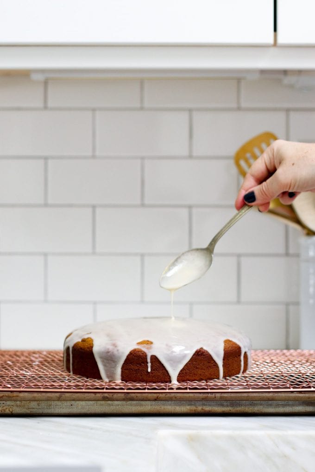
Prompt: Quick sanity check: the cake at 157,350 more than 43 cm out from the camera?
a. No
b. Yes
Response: b

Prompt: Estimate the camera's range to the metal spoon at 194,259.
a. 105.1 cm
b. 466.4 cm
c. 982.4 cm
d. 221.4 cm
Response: a

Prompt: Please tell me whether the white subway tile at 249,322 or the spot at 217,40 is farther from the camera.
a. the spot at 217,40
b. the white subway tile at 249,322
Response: b

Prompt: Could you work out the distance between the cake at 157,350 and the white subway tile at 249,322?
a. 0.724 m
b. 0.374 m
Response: b

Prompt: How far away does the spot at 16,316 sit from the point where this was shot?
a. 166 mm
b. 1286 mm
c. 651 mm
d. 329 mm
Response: b

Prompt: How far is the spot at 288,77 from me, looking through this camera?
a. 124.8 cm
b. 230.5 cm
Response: a

